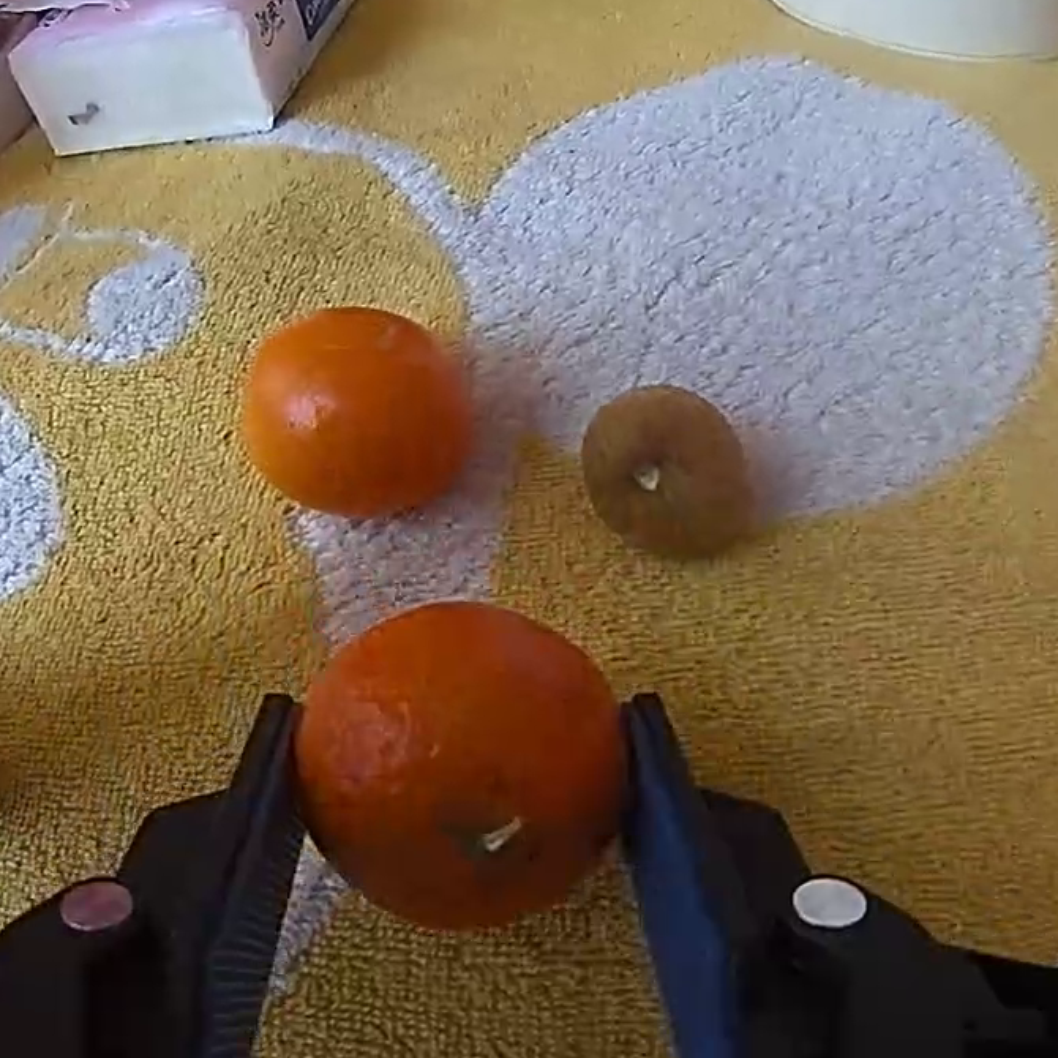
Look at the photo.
Query: Suppose a cable pulls the orange located at [460, 739] and the small brown fruit located at [662, 461] toward the lens at the same speed. Does the orange located at [460, 739] arrive first?
Result: yes
Query: When the orange located at [460, 739] is pulled away from the small brown fruit located at [662, 461], which side of the orange located at [460, 739] goes last, left or right?
Result: right
Query: If the orange located at [460, 739] and the small brown fruit located at [662, 461] were packed into a tray keeping their left-to-right order from the photo, which end would the small brown fruit located at [662, 461] go in, left or right?
Result: right
Query: Someone ordered these by distance from the lens, farthest first: the small brown fruit located at [662, 461], then the orange located at [460, 739]. Is that wrong or correct?
Result: correct
Query: With image rows numbered from the top starting at zero, is the row number of the orange located at [460, 739] smaller than that of the small brown fruit located at [662, 461]?
Result: no
